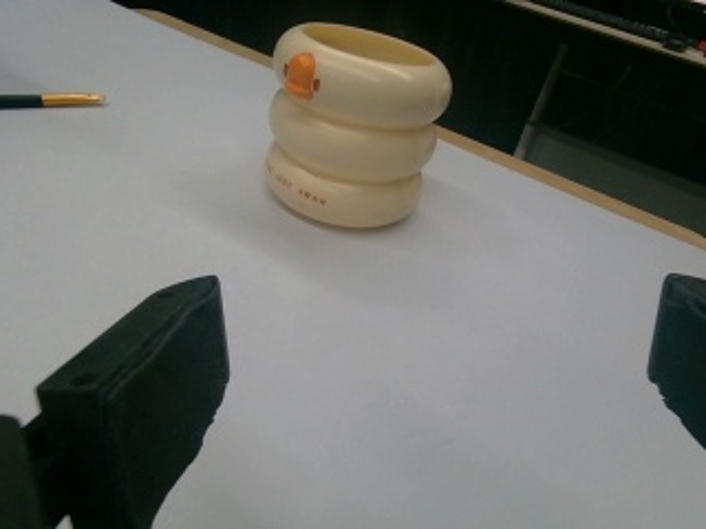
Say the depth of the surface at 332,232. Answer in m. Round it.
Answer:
Maybe 0.29 m.
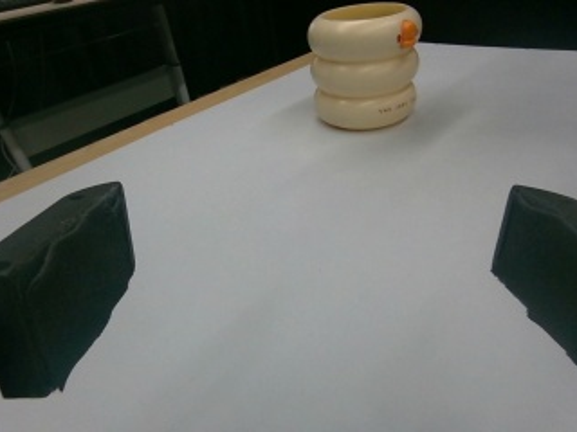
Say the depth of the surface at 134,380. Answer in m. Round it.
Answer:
Maybe 0.19 m.
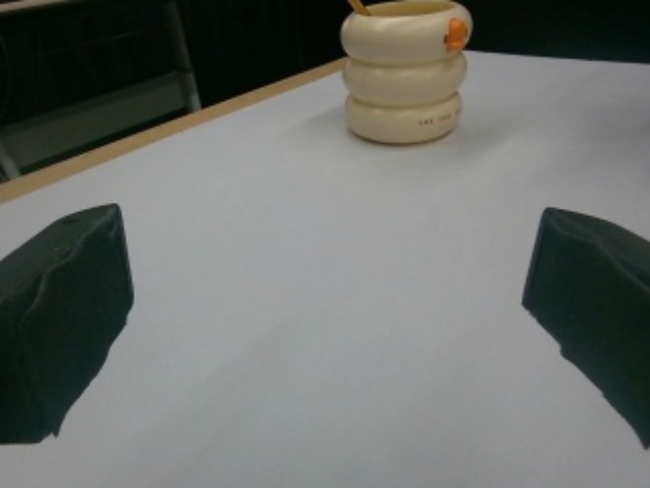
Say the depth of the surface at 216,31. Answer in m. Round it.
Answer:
Maybe 2.19 m.
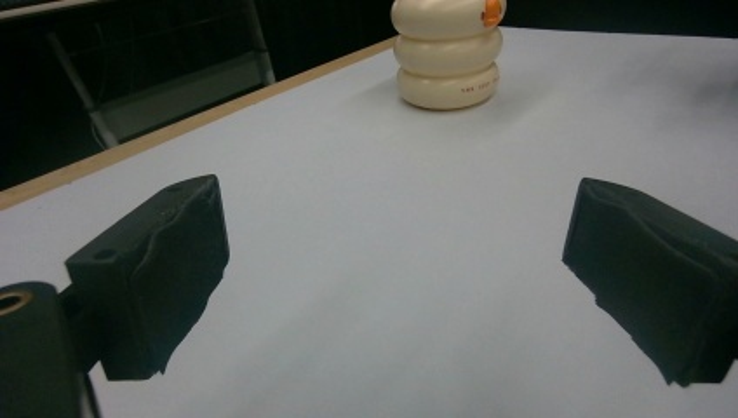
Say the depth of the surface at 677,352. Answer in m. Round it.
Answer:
Maybe 0.07 m.
